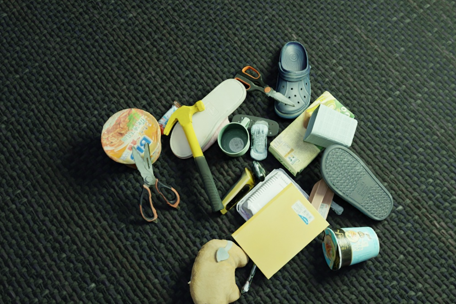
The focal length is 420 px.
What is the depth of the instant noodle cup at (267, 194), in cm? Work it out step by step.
Edges: (236, 210), (300, 187)
True span: about 18.2 cm
Apparent span = sqrt((300 - 236)^2 + (210 - 187)^2) = 68 px
Depth = focal length * true span / apparent span = 420 * 18.2 / 68 = 112.4 cm
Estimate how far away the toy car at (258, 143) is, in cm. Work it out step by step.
Edges: (259, 120), (259, 160)
True span: about 11.2 cm
Apparent span = 160 - 120 = 40 px
Depth = focal length * true span / apparent span = 420 * 11.2 / 40 = 117.6 cm
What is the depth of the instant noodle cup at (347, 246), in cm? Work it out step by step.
Edges: (322, 247), (379, 247)
True span: about 14.9 cm
Apparent span = 379 - 322 = 57 px
Depth = focal length * true span / apparent span = 420 * 14.9 / 57 = 109.8 cm
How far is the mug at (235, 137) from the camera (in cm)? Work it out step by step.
Edges: (233, 122), (233, 157)
True span: about 9.5 cm
Apparent span = 157 - 122 = 35 px
Depth = focal length * true span / apparent span = 420 * 9.5 / 35 = 114.0 cm
